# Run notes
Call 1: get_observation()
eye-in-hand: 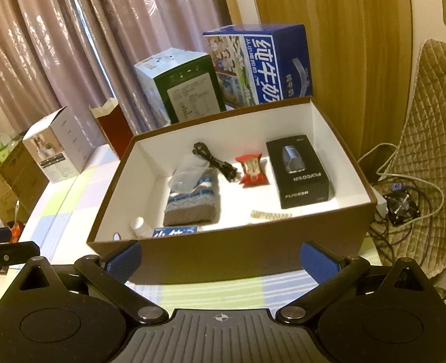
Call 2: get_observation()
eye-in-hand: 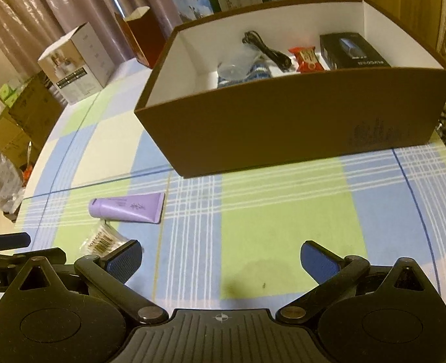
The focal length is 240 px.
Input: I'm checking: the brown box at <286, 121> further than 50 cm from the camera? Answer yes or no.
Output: No
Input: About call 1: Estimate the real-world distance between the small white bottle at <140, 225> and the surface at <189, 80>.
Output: 29 cm
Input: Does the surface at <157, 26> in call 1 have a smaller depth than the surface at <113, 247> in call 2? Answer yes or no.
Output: No
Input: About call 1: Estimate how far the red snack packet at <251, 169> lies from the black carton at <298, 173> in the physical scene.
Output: 9 cm
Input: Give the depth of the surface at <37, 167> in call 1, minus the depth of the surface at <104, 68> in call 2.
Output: 59 cm
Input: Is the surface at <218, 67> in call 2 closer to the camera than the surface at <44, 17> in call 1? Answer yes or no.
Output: Yes
